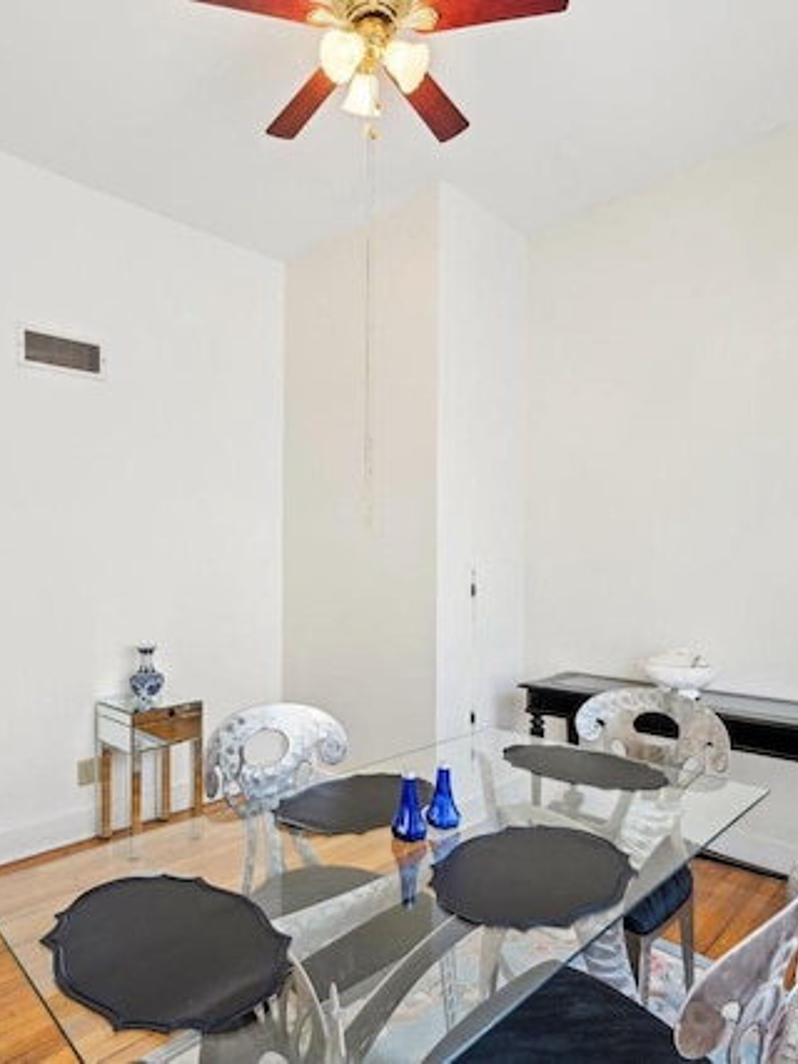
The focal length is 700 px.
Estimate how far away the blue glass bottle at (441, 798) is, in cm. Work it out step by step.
Edges: (438, 766), (453, 830)
True size ~ 16.4 cm
Size in pixels = sqrt((453 - 438)**2 + (830 - 766)**2) = 66 px
Depth = focal length * true size / size in pixels = 700 * 16.4 / 66 = 173.9 cm
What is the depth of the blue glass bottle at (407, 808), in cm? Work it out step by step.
Edges: (409, 774), (409, 843)
True size ~ 17.2 cm
Size in pixels = 843 - 774 = 69 px
Depth = focal length * true size / size in pixels = 700 * 17.2 / 69 = 174.5 cm
